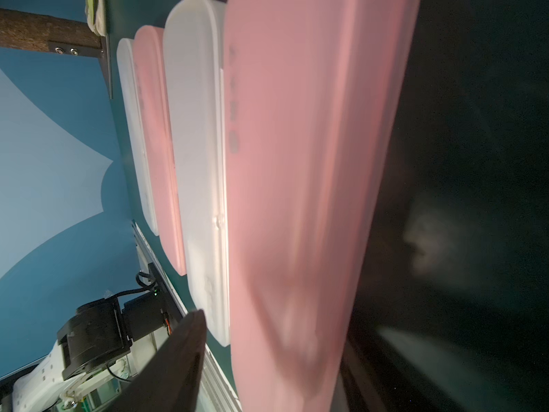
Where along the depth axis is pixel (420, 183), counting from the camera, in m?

0.063 m

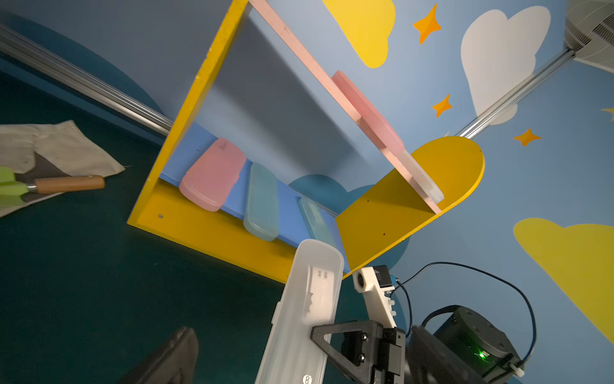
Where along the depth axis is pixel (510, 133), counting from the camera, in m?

0.723 m

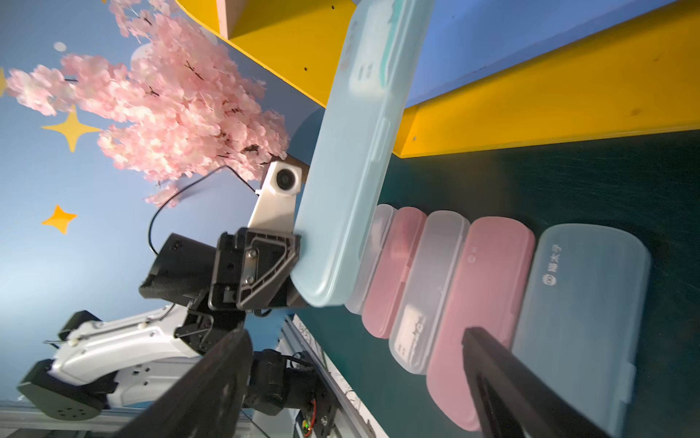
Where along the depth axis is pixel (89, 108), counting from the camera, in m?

0.447 m

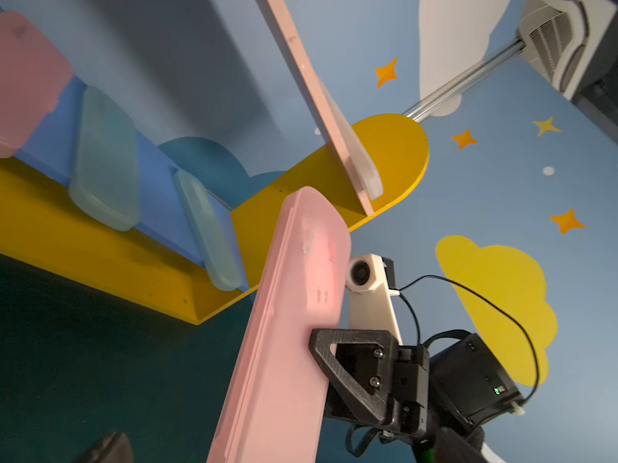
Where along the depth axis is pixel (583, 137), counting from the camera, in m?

0.799 m

